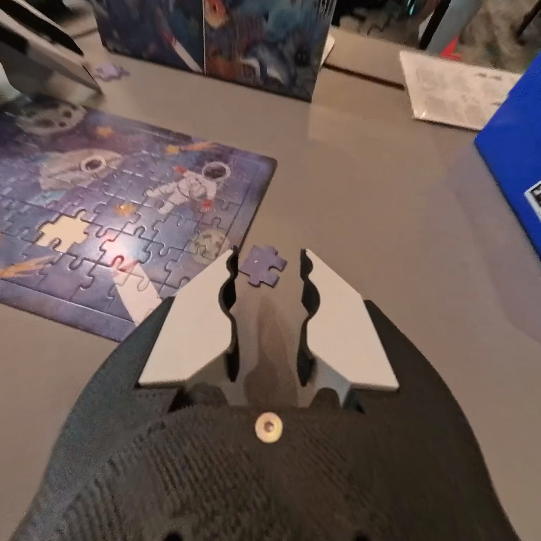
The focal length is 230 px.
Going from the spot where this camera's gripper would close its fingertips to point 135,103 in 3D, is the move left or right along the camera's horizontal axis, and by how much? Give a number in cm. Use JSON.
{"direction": "left", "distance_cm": 16.0}

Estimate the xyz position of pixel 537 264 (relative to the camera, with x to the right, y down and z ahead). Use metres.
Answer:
(0.251, -0.006, 0.213)

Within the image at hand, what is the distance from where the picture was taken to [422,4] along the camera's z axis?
2.619m

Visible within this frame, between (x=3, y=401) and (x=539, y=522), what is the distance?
12.23 inches

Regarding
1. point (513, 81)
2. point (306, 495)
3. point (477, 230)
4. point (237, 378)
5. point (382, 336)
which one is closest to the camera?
point (306, 495)

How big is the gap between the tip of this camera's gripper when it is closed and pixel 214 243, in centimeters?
6.1

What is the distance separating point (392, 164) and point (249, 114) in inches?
7.17

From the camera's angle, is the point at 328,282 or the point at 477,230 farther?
the point at 477,230

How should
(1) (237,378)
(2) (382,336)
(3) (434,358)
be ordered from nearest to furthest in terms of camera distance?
(2) (382,336) → (1) (237,378) → (3) (434,358)

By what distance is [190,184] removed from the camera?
217mm

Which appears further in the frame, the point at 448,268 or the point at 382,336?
the point at 448,268

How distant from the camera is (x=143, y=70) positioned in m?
0.304

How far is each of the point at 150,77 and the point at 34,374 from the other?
1.163 ft

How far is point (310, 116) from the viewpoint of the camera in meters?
0.291

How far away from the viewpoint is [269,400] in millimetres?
142

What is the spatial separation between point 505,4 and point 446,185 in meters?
5.419

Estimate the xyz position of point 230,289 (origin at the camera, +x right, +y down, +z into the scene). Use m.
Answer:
(-0.018, 0.009, 0.103)

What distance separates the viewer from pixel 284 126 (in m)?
0.276

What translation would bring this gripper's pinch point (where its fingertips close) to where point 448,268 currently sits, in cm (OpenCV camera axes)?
(15.8, 1.2, 4.9)

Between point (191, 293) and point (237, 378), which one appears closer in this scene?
point (191, 293)

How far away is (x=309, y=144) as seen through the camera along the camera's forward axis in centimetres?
26.4

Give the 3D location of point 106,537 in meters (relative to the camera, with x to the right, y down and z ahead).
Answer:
(-0.026, 0.043, 0.037)

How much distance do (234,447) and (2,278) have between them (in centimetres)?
21.7

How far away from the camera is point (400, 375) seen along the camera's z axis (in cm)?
6.4

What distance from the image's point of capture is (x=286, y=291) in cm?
17.7

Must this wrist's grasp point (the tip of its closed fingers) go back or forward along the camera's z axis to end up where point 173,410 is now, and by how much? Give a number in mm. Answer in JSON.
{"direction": "back", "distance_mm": 96}

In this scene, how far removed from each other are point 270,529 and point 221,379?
3.9 cm
